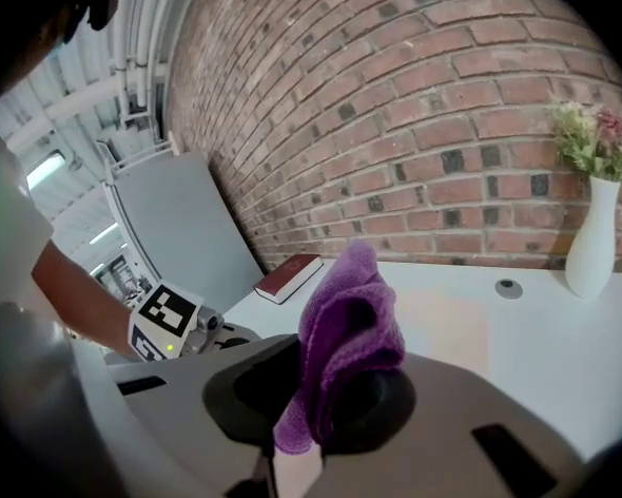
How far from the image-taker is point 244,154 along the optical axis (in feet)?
2.06

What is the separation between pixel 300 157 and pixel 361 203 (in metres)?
0.24

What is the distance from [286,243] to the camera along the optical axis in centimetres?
77.3

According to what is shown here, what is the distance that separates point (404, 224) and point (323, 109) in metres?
0.36

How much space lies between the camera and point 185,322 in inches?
5.48

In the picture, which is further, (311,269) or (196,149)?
(196,149)

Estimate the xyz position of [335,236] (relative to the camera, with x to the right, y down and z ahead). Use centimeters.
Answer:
(8.5, -4.2, 54.3)

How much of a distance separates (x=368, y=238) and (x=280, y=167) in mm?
392

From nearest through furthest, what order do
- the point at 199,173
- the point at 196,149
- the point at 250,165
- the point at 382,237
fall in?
the point at 382,237 < the point at 250,165 < the point at 199,173 < the point at 196,149

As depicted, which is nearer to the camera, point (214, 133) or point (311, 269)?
point (311, 269)

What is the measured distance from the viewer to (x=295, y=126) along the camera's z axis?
1.343 ft

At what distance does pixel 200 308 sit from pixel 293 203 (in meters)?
0.49

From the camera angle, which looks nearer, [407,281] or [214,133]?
[407,281]

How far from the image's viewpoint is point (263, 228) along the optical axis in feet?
2.78

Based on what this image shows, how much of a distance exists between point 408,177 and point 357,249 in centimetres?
31.0

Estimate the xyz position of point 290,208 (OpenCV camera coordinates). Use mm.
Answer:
(-81, -161, 621)

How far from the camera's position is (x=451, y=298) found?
0.794 feet

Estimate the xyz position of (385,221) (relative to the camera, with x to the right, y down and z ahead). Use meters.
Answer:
(0.196, -0.075, 0.397)

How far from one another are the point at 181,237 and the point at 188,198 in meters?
0.21

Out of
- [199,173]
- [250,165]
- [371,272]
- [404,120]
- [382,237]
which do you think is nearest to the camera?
[371,272]

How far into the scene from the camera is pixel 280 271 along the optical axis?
0.57 meters

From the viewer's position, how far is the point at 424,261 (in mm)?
371

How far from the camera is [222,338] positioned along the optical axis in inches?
7.05
